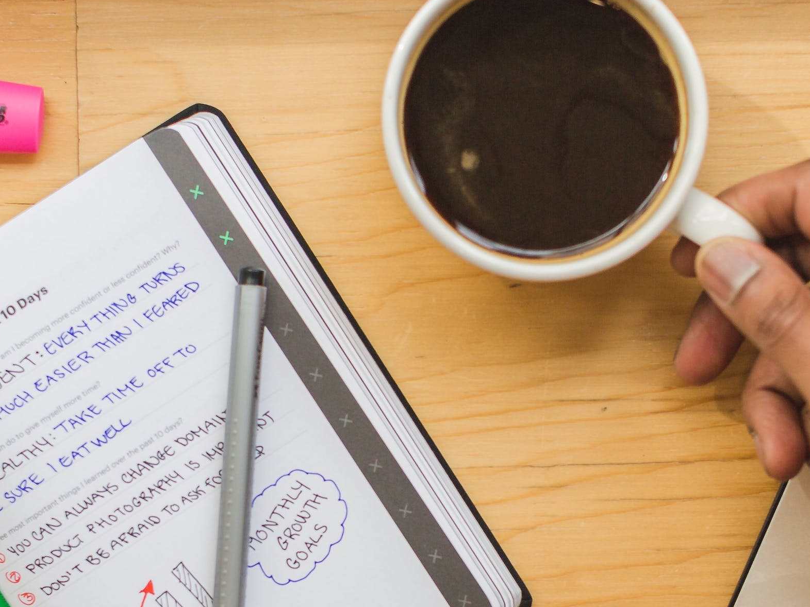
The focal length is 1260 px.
camera range to the spot at (605, 181) = 391 mm.
estimated depth of the spot at (219, 221) = 432 mm.
the white coffee mug camera distance = 368 mm.
3D distance between the white coffee mug at (686, 152) and the notebook page at (136, 477) = 209 mm.
distance from camera to the spot at (530, 484) = 443 mm.
camera depth of the notebook page at (136, 477) = 434 mm.
camera range to the spot at (614, 340) = 443 mm.
